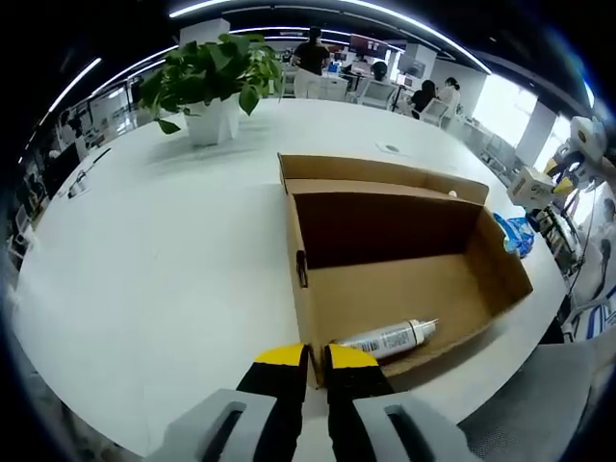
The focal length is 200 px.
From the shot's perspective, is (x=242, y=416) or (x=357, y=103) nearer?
(x=242, y=416)

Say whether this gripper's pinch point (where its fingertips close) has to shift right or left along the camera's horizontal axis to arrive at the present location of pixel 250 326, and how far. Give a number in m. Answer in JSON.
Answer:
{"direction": "left", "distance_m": 0.066}

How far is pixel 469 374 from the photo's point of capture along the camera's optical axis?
168mm

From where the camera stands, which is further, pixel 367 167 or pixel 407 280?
pixel 367 167

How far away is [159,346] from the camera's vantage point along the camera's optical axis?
15.4cm

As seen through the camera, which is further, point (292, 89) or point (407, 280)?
point (292, 89)

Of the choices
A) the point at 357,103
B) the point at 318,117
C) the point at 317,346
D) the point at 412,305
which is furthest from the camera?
the point at 357,103

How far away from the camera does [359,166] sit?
32.4 centimetres

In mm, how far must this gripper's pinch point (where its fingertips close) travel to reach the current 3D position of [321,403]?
96

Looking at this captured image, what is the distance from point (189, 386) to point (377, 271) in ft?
0.830

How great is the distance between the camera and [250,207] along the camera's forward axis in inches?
11.33

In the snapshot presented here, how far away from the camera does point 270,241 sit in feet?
0.840

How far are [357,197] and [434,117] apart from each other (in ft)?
10.012

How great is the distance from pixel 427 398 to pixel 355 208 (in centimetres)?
22.6

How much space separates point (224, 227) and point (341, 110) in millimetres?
745

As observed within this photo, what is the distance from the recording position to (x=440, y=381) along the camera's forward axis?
0.166 meters

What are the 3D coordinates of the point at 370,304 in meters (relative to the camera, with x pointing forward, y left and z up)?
(0.216, -0.058, -0.059)

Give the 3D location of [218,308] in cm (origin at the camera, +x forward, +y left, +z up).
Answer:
(19.5, 10.8, -6.1)

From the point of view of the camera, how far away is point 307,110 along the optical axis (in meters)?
0.640

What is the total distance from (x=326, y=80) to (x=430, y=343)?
303.6 centimetres

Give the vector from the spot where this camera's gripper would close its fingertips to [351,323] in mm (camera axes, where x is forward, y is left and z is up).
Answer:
(76, -38, -25)

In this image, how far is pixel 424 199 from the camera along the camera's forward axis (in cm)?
20.8

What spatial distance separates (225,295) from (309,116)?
2.101 feet

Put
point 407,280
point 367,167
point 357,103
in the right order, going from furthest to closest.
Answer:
point 357,103 → point 367,167 → point 407,280

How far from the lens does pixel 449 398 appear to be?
152 mm

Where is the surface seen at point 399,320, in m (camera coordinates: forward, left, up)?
(0.208, -0.093, -0.077)

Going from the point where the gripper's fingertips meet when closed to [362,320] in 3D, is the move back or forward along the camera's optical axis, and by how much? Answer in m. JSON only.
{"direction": "forward", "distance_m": 0.080}
